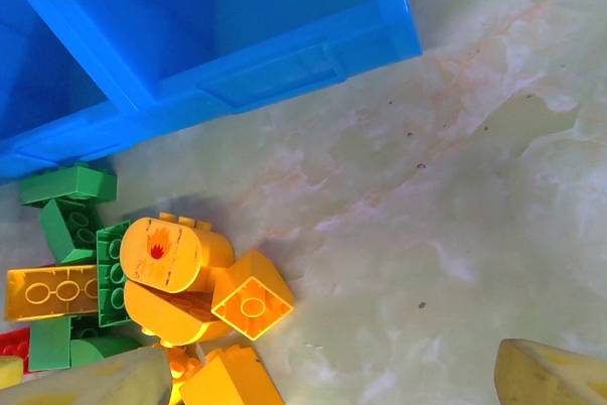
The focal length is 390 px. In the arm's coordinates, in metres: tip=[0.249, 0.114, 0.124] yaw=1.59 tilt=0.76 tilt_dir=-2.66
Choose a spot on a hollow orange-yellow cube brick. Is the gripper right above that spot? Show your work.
Hollow orange-yellow cube brick: at (232, 397)
Spot straight below the gripper: (422, 328)
Error right in the picture ≈ -0.090 m
Error up in the picture ≈ -0.030 m
Picture right, in the arm's axes = (cos(yaw), sin(yaw)) = (cos(1.59), sin(1.59)) = (-0.019, 1.000)
Picture up, in the arm's axes = (-sin(yaw), cos(yaw)) = (-1.000, -0.019)
Move = error right × picture right + error up × picture up = -0.090 × (-0.019, 1.000) + (-0.030) × (-1.000, -0.019) = (0.032, -0.089) m
New position = tip + move = (0.249, 0.114) + (0.032, -0.089) = (0.281, 0.025) m
Distance to move = √(0.032² + (-0.089)²) = 0.095 m
Lined up (within 0.02 m)? 0.095 ≥ 0.02, so no
